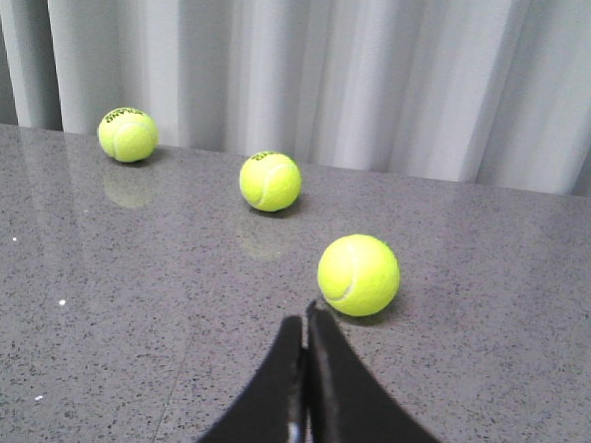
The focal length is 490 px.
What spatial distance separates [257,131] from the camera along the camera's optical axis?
67.9 cm

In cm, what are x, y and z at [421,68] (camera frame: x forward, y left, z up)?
(64.6, -16.6, 20.2)

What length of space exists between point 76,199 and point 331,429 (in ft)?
1.711

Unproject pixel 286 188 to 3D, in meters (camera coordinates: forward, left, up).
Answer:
(0.524, 0.010, 0.036)

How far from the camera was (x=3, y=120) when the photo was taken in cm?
72.3

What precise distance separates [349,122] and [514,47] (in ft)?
0.729

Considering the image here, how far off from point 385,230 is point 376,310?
0.539 feet

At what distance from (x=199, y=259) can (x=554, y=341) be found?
1.030 feet

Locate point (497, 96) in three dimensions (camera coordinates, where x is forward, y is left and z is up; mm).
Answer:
(639, -263, 163)

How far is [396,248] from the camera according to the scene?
0.513 metres

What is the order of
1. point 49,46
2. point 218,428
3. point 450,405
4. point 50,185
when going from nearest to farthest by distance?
point 218,428 < point 450,405 < point 50,185 < point 49,46

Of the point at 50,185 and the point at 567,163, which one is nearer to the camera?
the point at 50,185

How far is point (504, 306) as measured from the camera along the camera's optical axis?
444 mm

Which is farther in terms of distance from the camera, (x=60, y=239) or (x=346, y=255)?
(x=60, y=239)

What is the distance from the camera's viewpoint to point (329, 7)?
2.011 feet

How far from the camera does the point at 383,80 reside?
0.634 m

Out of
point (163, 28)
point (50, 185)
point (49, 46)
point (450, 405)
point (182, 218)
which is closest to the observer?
point (450, 405)

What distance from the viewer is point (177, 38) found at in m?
0.613

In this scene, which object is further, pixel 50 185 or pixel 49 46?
pixel 49 46

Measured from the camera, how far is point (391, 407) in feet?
0.248

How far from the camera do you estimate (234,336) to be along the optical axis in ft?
1.231

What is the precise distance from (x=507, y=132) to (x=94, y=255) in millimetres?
551

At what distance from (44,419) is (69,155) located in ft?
1.335
